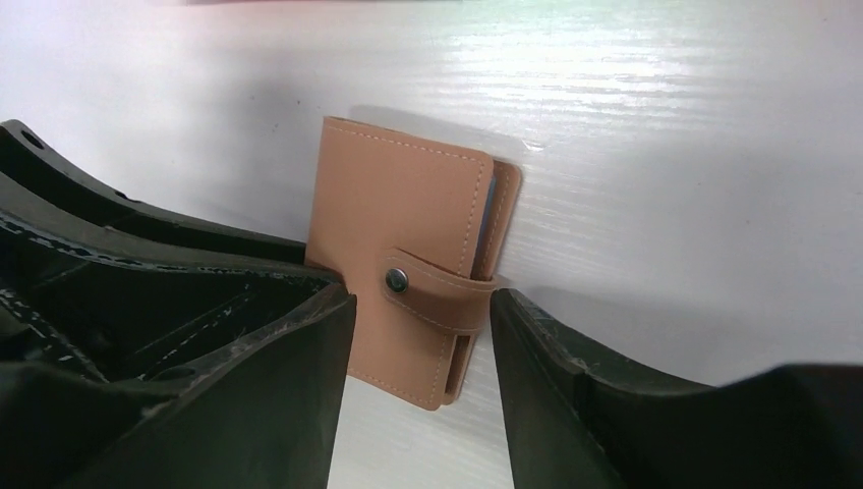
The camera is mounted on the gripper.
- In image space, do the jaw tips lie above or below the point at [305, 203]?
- Below.
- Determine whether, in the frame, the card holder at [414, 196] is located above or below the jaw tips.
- Above.
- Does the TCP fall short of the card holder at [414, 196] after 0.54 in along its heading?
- Yes.
